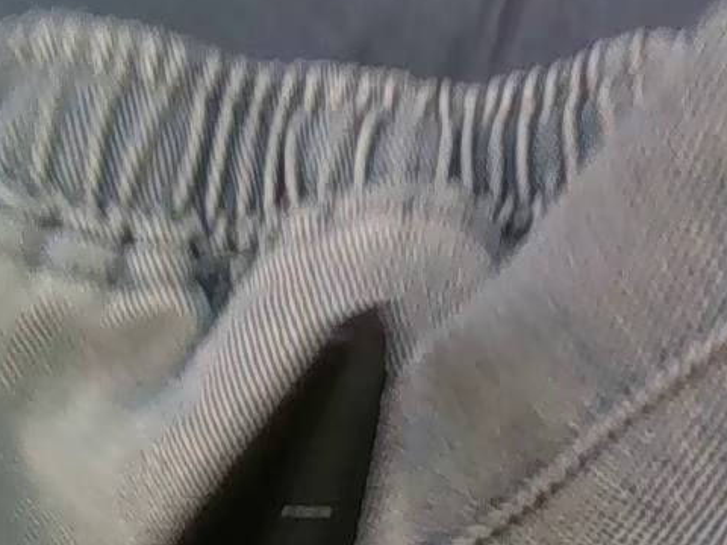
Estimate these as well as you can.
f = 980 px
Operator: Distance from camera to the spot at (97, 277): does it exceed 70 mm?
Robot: yes
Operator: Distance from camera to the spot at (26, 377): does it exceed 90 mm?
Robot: yes
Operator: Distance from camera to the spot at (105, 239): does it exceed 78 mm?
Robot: yes
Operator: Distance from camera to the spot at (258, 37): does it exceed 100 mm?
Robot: yes
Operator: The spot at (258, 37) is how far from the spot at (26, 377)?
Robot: 7.8 cm
